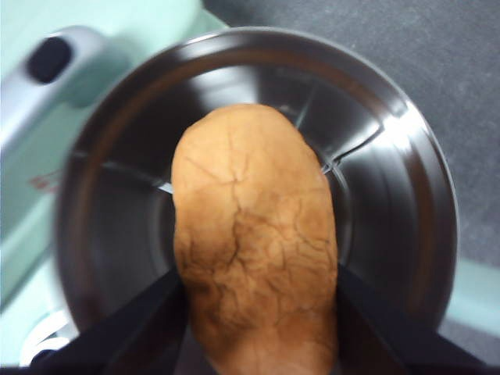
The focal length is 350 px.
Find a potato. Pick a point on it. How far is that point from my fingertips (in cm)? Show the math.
Where the fingertips would meet: pixel (259, 270), depth ~ 12.3 cm
Potato: pixel (255, 245), depth ~ 9.6 cm
Ahead = object depth - fingertip depth = 9.6 - 12.3 = -2.7 cm
Right of the fingertips ~ -0.1 cm
Down from the fingertips ~ -1.3 cm
Total distance = sqrt(ahead**2 + right**2 + down**2) = sqrt((-2.7)**2 + (-0.1)**2 + (-1.3)**2) = 3.0 cm
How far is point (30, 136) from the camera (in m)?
0.16
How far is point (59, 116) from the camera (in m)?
0.17
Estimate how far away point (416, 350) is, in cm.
7.0
